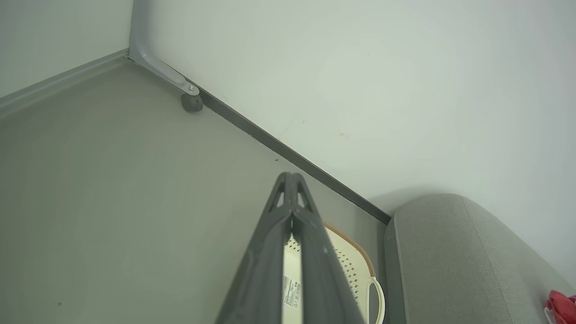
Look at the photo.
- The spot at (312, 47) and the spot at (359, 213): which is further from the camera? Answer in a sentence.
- From the camera's viewpoint, the farther of the spot at (312, 47) and the spot at (359, 213) is the spot at (359, 213).
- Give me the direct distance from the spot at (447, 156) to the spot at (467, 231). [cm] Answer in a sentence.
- The actual distance between the spot at (447, 156) and the spot at (467, 231) is close to 21.5 cm.
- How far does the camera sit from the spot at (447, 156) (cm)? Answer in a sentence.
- From where the picture was taken, the spot at (447, 156) is about 62.2 cm away.
